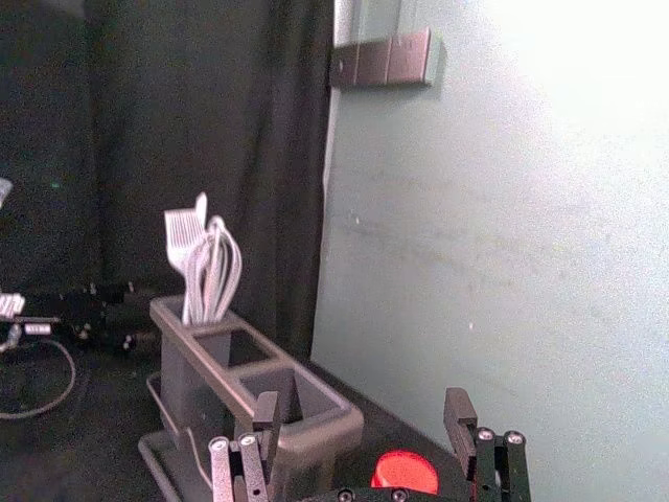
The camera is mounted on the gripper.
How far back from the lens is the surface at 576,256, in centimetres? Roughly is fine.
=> Close to 63 centimetres.
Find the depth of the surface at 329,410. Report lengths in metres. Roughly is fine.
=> Roughly 0.26 metres.
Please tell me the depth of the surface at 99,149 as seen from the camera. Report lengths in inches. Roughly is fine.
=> 31 inches or so.
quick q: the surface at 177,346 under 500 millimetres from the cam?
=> Yep
